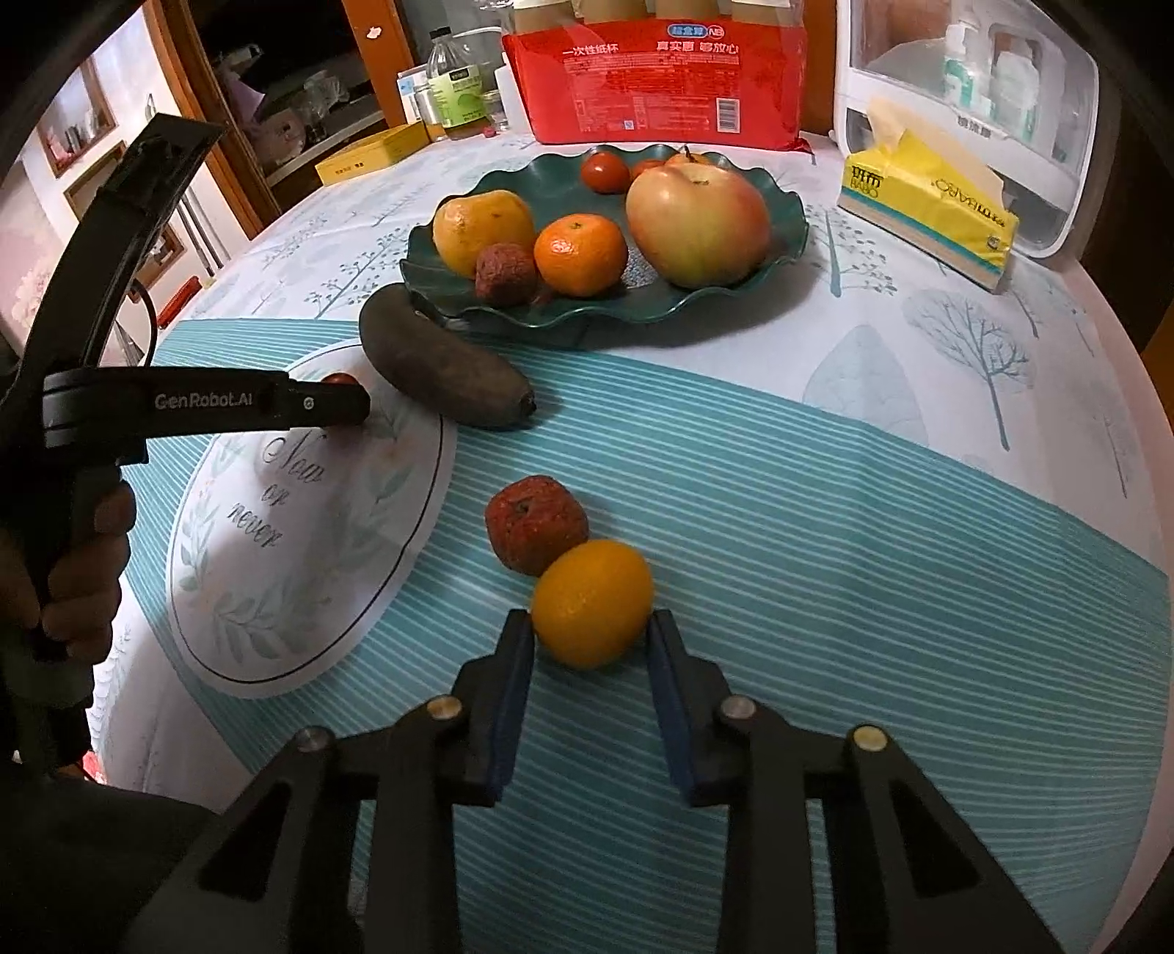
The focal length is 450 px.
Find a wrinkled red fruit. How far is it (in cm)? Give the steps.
Position in the image: (536, 525)
Edges: (494, 552), (572, 494)
Size in pixels = sqrt((572 - 494)^2 + (552 - 494)^2) = 97 px
Real size ≈ 2.9 cm
Distance = focal length * real size / size in pixels = 450 * 2.9 / 97 = 13.5 cm
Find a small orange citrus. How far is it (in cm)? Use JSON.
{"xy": [591, 602], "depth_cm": 10.8}
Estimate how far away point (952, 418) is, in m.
0.150
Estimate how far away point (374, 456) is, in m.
0.183
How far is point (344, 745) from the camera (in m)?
0.069
